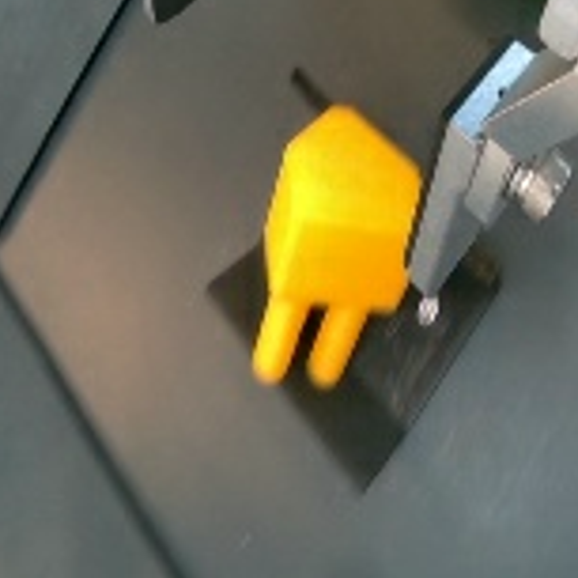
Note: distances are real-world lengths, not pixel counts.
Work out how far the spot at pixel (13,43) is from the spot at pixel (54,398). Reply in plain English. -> Roughly 18.8 cm.
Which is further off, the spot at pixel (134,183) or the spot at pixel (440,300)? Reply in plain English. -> It would be the spot at pixel (134,183).
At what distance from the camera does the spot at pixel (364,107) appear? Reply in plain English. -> That's 34.9 cm.
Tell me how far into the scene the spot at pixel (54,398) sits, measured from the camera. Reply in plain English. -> Around 40.1 cm.
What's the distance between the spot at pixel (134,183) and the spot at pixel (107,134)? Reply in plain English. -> Around 3.7 cm.
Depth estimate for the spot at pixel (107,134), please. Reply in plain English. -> Maybe 41.0 cm.
